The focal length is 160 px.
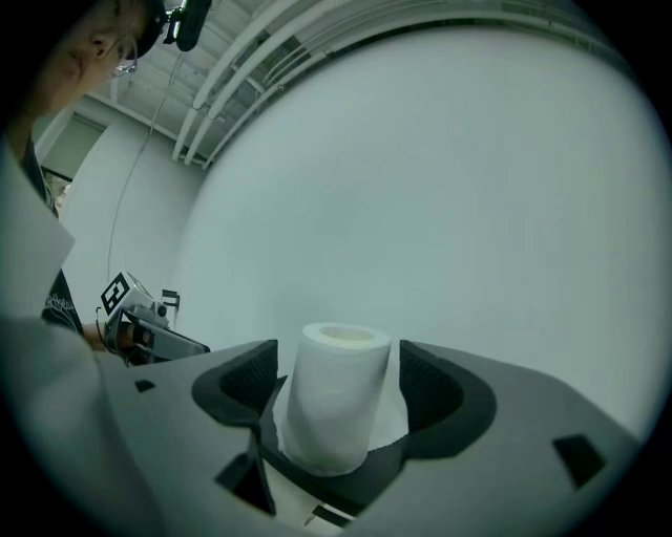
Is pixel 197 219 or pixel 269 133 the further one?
pixel 197 219

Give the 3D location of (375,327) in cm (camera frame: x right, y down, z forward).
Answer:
(4.0, 6.3, 15.0)

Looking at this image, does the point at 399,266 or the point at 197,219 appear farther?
the point at 197,219

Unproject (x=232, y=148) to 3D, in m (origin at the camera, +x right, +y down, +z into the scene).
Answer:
(-0.849, -0.963, 0.990)

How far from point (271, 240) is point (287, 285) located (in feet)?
0.341

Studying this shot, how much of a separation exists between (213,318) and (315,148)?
1.611ft

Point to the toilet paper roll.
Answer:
(337, 393)

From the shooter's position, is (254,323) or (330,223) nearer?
(330,223)

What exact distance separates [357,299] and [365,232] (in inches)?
3.08

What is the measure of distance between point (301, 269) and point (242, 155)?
0.854 meters

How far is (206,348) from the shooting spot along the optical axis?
0.148 meters

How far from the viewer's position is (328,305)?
18.5 cm

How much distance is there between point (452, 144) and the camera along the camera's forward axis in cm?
14.5

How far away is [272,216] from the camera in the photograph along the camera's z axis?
0.302 meters

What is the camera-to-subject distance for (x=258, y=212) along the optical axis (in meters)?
0.342

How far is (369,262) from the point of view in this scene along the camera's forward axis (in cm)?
17.1

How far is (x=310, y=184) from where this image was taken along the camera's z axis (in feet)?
0.862

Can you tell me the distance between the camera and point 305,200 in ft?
0.846
